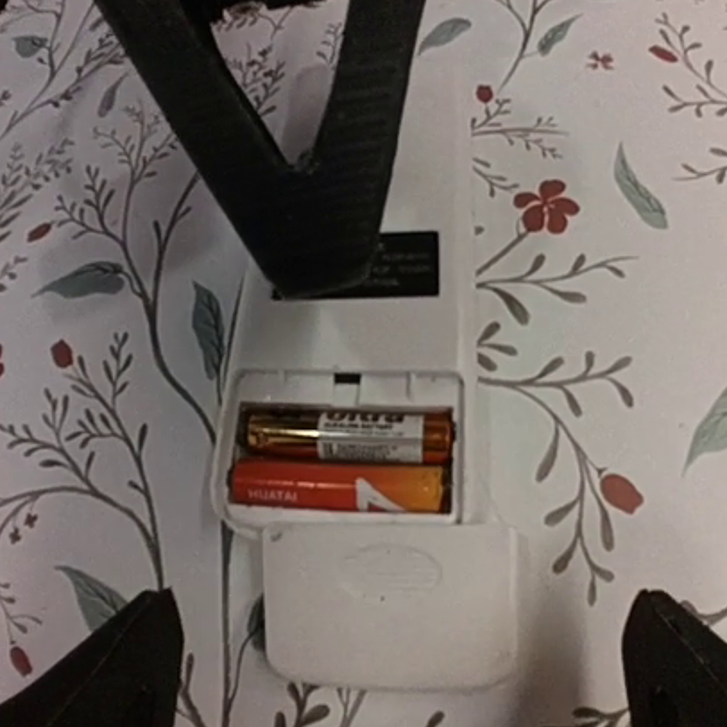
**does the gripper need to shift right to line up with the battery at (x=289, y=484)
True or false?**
false

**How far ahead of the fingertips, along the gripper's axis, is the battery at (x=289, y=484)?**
About 0.031 m, forward only.

